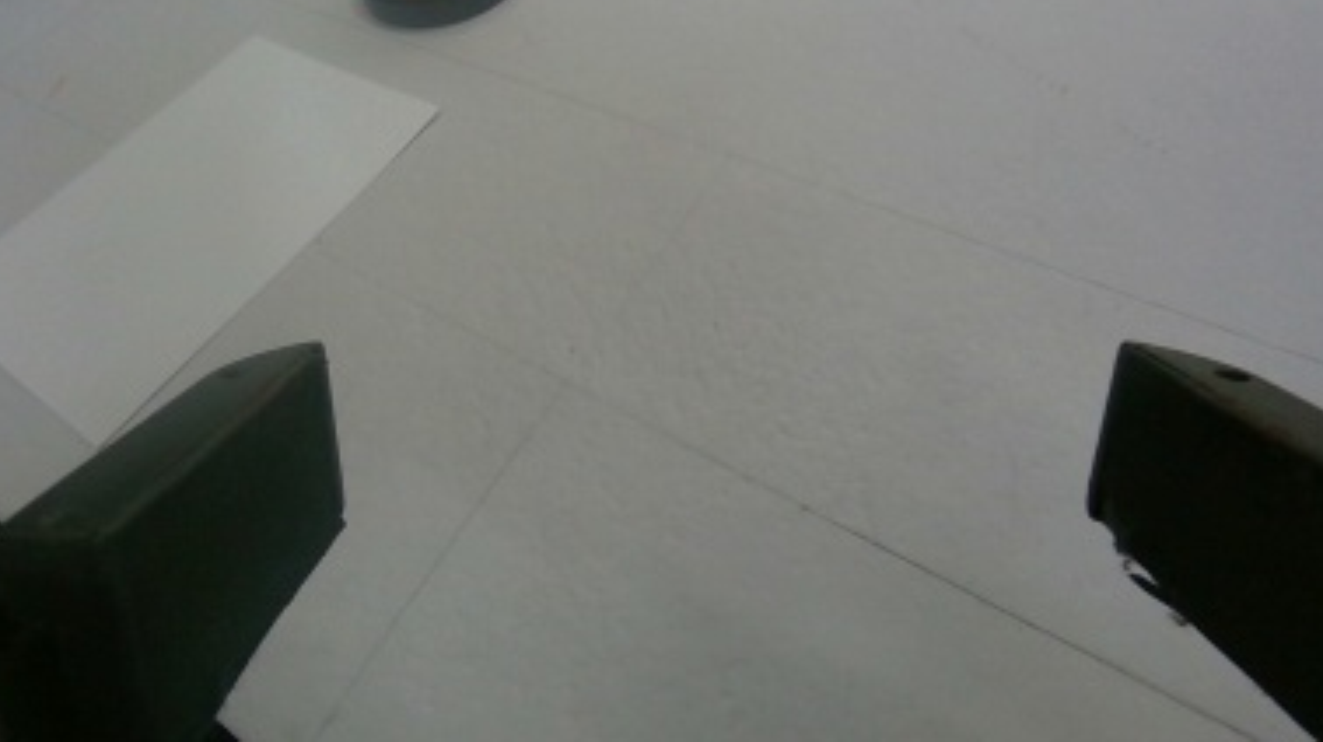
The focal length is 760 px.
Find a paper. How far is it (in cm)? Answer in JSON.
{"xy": [96, 295], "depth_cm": 24.1}
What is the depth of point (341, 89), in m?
0.281
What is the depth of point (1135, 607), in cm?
15.8
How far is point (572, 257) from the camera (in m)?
0.226
